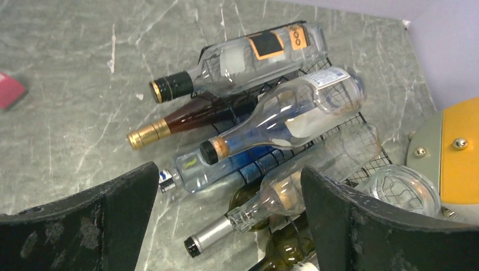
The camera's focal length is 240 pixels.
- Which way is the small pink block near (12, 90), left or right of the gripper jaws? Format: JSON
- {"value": "left"}
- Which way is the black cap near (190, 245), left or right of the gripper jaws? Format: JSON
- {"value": "left"}
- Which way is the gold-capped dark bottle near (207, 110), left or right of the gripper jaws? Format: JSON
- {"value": "left"}
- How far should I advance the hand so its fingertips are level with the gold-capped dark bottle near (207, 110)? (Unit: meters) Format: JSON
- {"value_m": 0.209}
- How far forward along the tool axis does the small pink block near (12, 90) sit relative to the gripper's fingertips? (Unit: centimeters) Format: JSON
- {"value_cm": 19.4}
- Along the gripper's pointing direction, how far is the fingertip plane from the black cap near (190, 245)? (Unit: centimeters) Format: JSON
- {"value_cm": 1.4}
